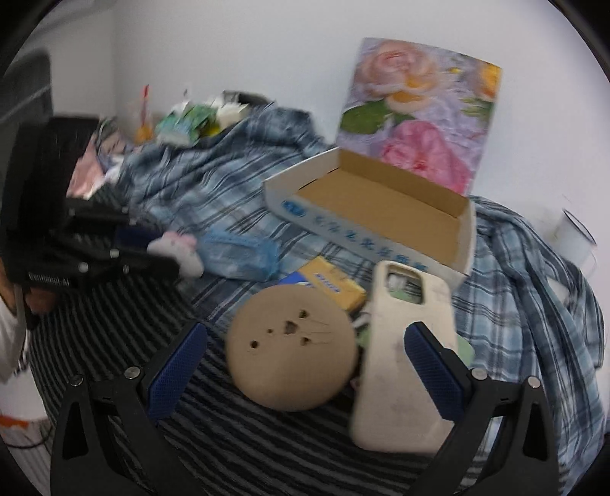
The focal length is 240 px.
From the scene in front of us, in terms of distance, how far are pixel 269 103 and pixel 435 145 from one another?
19.13 inches

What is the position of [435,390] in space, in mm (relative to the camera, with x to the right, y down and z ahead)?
(52, 53, 70)

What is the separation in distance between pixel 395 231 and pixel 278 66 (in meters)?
0.612

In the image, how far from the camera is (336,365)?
11.9 cm

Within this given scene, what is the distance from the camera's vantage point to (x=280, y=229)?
26.8cm

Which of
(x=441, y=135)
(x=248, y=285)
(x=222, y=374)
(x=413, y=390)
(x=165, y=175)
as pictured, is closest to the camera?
(x=413, y=390)

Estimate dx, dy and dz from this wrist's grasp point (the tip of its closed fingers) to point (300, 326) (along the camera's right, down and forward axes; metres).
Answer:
(-0.003, 0.006, 0.006)

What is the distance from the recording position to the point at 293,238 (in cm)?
25.7

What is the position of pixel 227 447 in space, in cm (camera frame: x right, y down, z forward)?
(-4.1, 10.2, 8.8)

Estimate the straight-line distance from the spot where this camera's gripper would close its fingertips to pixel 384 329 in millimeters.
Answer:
52

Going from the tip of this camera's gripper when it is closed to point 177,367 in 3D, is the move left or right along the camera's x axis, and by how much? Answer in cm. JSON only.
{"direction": "left", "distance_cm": 5.1}

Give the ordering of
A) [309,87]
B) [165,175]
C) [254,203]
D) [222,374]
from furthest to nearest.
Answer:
1. [309,87]
2. [165,175]
3. [254,203]
4. [222,374]

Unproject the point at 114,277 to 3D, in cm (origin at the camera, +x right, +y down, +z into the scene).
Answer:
(-13.4, 1.6, 12.6)

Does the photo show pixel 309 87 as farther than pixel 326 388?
Yes

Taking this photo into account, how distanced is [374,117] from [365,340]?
1.418 feet

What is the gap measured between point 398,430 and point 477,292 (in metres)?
0.187

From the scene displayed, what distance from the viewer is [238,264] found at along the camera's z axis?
0.647ft

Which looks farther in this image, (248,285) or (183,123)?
(183,123)

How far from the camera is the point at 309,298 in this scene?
0.146m

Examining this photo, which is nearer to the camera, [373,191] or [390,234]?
[390,234]

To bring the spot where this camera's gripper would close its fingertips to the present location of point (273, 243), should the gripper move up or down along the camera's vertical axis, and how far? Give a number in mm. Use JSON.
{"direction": "up", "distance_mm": 47}

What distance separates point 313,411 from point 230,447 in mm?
53

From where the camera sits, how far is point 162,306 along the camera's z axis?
0.515 feet

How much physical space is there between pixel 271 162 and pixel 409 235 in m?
0.267

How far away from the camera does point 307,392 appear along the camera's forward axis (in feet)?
0.363

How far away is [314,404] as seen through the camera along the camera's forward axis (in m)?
0.111

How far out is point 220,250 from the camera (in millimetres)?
197
